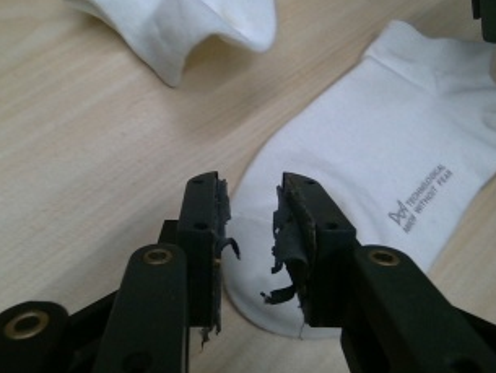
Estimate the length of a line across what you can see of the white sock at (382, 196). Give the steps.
Real size ≈ 8.2 cm
Endpoints: (302, 113), (437, 253)
Size in the image = √((437 - 302)² + (253 - 113)²) = 194 px
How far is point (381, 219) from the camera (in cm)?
14.4
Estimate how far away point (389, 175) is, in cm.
15.6
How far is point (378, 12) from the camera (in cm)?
20.2
